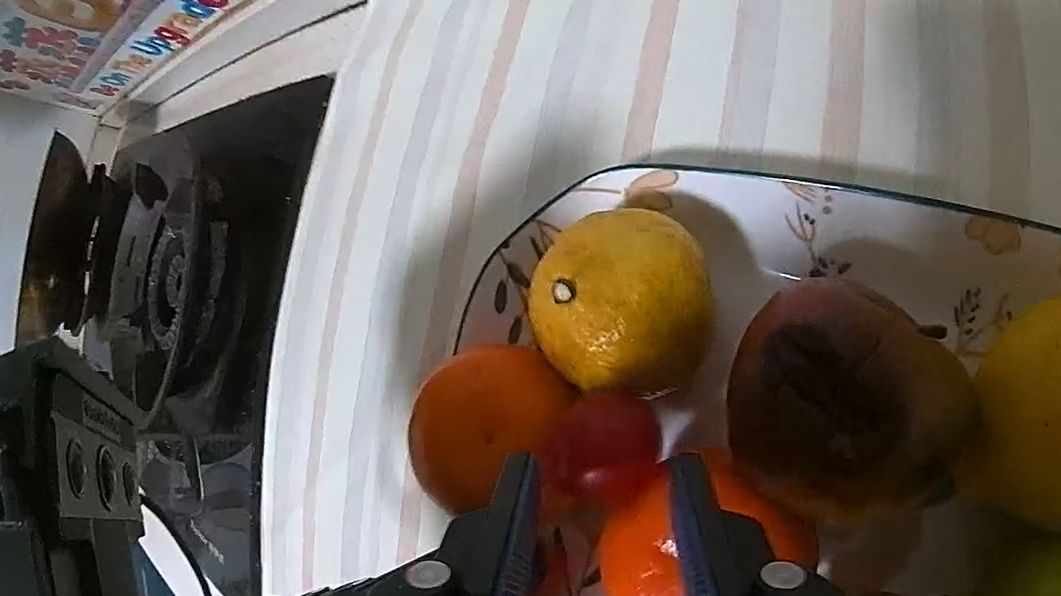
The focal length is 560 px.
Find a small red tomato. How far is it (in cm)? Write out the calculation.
Location: (603, 452)
Opposite edges: (545, 449), (661, 449)
Apparent size = 661 - 545 = 116 px
Actual size ≈ 3.2 cm
Depth = focal length · actual size / apparent size = 560 · 3.2 / 116 = 15.4 cm
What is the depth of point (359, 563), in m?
0.268
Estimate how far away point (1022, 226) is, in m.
0.126
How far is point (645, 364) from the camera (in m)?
0.150
